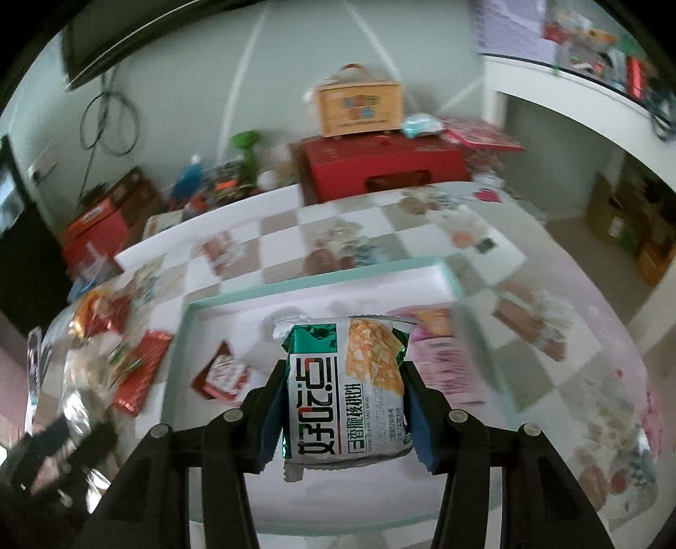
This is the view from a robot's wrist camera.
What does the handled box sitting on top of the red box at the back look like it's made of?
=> It looks like it is made of wood or cardboard.
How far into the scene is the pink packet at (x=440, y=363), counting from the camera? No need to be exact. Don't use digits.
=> Seven inches
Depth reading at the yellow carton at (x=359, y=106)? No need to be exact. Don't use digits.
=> Nineteen inches
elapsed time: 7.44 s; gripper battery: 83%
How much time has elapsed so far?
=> So far, 7.44 s have elapsed.
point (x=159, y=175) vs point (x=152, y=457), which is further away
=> Point (x=159, y=175)
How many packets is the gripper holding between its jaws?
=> The gripper is holding one packet.
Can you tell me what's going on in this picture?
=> A black gripper is holding a green and white snack packet over a white tray with a pale green rim, on a checkered table with other snacks and boxes around it.
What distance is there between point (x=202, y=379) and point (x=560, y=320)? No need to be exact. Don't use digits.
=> Fourteen inches
